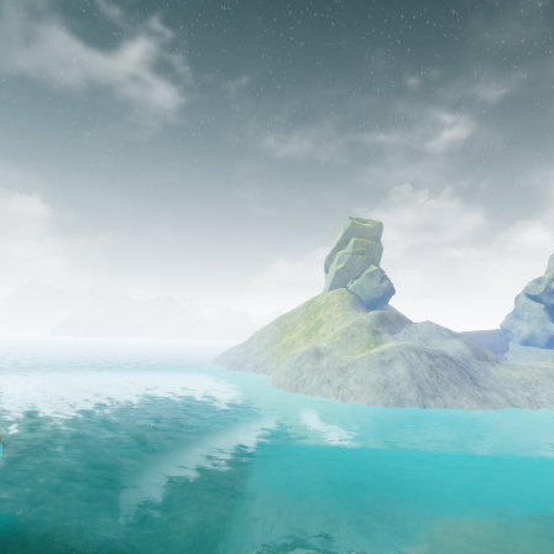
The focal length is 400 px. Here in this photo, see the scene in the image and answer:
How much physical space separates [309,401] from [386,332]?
12.2 metres

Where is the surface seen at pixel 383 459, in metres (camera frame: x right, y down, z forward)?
(6.85, 11.71, 26.74)

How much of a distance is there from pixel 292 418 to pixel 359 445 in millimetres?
7991

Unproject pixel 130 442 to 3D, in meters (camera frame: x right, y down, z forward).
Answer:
(-15.15, 16.94, 41.78)

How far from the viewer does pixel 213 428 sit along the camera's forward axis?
39833mm

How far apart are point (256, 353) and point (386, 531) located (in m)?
39.9

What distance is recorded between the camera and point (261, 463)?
2918 cm

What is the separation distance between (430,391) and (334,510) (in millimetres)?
13803

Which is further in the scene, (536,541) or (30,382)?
(30,382)

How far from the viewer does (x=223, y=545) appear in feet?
78.4

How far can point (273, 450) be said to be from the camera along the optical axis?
30871mm

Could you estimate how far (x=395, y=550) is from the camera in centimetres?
2096

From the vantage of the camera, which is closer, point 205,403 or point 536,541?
point 536,541

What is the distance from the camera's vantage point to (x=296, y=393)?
121 feet

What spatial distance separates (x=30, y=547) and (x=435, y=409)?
26603 mm

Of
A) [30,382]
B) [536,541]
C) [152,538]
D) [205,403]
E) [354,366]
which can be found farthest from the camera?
[30,382]

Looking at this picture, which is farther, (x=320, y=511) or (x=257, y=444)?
(x=257, y=444)

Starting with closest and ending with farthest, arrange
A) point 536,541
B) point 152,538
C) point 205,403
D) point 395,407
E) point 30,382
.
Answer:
point 536,541
point 152,538
point 395,407
point 205,403
point 30,382

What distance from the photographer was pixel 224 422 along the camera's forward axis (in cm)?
4078

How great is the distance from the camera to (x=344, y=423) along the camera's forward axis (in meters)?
30.1

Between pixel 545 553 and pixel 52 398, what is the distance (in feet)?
182

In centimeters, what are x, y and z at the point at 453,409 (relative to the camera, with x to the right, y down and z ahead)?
(1329, 1000, 3125)

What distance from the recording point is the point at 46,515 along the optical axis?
24290 mm
